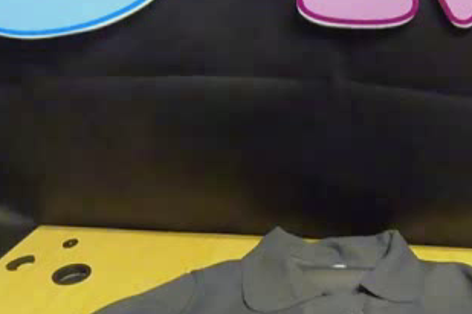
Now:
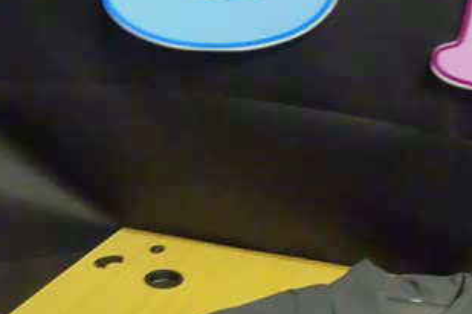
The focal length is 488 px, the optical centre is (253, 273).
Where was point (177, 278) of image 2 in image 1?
[86, 271]
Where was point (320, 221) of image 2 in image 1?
[227, 194]
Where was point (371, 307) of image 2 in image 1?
[282, 279]
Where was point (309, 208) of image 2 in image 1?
[206, 181]
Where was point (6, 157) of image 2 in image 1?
out of view
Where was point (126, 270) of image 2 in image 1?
[36, 270]
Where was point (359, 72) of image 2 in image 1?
[225, 29]
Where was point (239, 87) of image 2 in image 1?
[104, 66]
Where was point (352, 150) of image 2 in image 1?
[234, 113]
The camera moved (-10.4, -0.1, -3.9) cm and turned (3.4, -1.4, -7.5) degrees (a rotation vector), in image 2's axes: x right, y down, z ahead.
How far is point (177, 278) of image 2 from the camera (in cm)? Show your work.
Same point in image 1: (86, 271)
Lens distortion: too large to triangulate
Depth by eye ≈ 65.9 cm
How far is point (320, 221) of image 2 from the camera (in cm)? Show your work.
Same point in image 1: (227, 194)
Lens distortion: too large to triangulate
Depth by eye ≈ 65.8 cm
